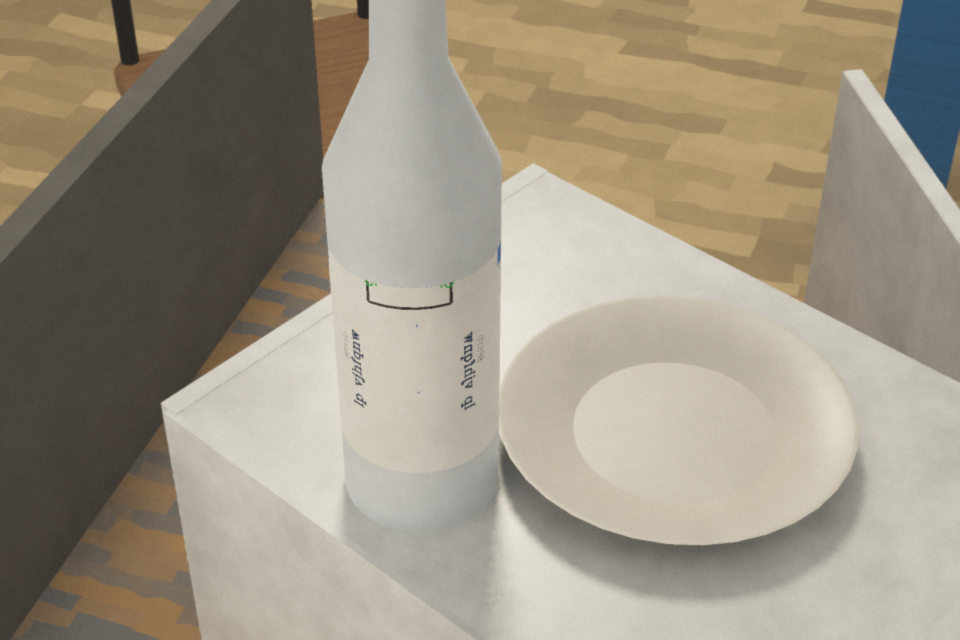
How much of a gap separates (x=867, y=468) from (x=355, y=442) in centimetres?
25.7

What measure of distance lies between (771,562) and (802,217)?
7.434 feet

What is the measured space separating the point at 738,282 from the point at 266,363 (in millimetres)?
269

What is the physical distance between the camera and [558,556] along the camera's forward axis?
30.36 inches

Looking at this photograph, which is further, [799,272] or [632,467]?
[799,272]

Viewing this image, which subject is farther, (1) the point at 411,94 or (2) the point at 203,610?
(2) the point at 203,610

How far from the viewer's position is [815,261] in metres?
1.197

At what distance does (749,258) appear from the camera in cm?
287.7

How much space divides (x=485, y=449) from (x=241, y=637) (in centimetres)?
23.5

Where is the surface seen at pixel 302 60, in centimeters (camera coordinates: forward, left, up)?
(137.3, 14.9, 21.7)

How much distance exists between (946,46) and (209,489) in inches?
84.23

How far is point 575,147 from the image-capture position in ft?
10.303

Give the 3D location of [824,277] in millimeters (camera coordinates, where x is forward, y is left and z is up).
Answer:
(1183, -249, 31)

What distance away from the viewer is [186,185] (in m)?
1.210

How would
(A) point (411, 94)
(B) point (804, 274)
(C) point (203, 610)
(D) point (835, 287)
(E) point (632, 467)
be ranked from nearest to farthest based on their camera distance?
(A) point (411, 94) < (E) point (632, 467) < (C) point (203, 610) < (D) point (835, 287) < (B) point (804, 274)

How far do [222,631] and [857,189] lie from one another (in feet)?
1.668

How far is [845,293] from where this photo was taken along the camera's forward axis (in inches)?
45.11

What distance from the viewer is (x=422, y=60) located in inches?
25.29

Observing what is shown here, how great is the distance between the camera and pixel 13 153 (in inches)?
122.98

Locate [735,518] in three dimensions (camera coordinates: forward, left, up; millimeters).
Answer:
(772, -120, -94)

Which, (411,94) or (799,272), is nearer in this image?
(411,94)

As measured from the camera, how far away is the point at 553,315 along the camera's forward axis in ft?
2.972

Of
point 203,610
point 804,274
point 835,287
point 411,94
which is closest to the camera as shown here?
point 411,94
